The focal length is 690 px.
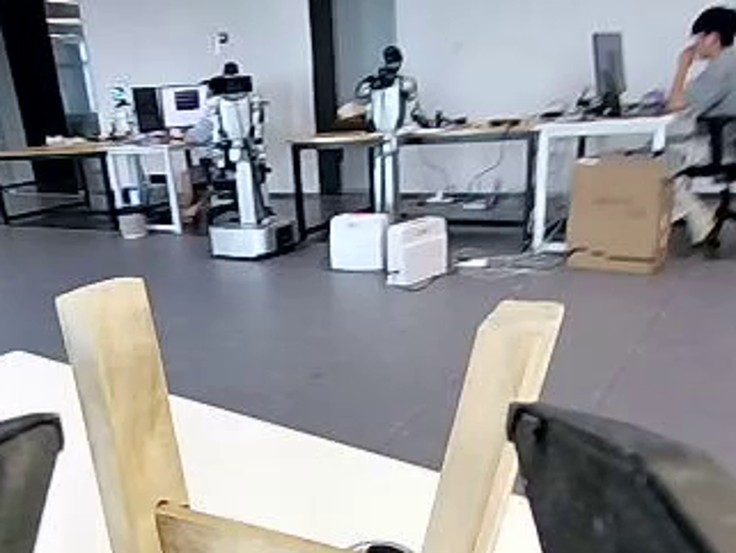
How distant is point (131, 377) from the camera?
20.6cm

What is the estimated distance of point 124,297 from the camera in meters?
0.204

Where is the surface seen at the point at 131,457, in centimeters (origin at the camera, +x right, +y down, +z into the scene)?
(-7.3, 5.6, 20.6)

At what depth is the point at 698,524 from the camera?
0.062m

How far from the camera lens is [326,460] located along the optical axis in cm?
52.9

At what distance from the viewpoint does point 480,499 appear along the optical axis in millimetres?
158

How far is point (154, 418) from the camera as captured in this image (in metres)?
0.212

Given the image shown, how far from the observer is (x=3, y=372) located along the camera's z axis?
0.713 metres

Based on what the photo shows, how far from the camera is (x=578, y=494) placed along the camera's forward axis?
0.081 m

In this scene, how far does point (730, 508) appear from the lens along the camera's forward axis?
64 mm
